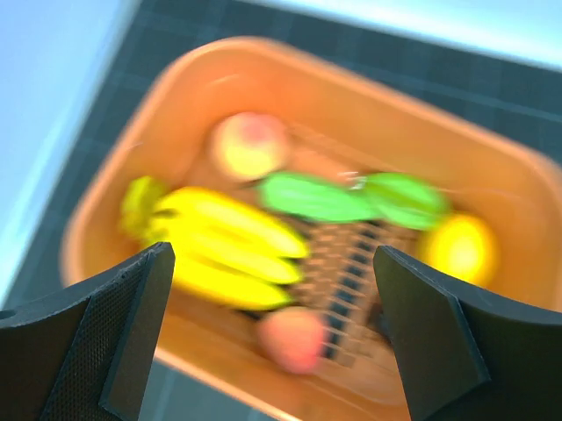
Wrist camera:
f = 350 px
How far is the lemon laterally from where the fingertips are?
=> right: 189 millimeters
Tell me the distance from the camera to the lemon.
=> 353 millimeters
